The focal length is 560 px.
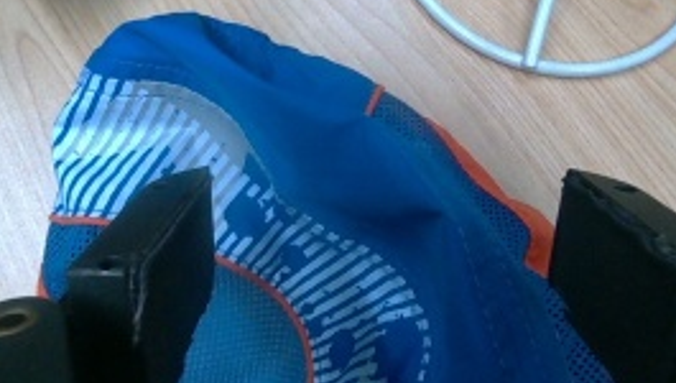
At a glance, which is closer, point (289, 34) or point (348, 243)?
point (348, 243)

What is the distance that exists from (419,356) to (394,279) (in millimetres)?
19

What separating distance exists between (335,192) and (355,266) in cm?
3.9

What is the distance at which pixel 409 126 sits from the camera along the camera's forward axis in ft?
0.549

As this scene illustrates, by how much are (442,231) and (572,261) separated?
0.023 metres

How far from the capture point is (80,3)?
213 mm

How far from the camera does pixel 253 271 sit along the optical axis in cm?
16.1

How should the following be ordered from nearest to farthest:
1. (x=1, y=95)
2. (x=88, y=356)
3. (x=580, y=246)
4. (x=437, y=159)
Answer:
(x=88, y=356) < (x=580, y=246) < (x=437, y=159) < (x=1, y=95)

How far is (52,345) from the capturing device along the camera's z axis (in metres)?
0.060

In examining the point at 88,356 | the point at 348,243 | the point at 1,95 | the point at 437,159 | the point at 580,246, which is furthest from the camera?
the point at 1,95

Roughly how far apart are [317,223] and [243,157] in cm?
3.2

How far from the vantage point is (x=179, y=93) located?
147 millimetres

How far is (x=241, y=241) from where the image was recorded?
0.160 meters

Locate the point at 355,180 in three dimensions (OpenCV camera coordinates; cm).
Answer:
(0.4, -0.2, 11.3)

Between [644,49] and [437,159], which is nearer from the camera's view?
[437,159]

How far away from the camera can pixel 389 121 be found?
0.545 ft

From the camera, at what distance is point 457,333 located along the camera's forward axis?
11.0 centimetres

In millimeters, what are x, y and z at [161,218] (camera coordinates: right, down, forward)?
(-26, 4, 80)

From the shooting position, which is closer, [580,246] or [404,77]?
[580,246]

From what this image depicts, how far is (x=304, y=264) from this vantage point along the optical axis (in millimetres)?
163

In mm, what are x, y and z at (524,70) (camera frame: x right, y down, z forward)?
(73, -47, 217)

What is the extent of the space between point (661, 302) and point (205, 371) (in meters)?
0.129

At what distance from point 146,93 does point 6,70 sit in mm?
96
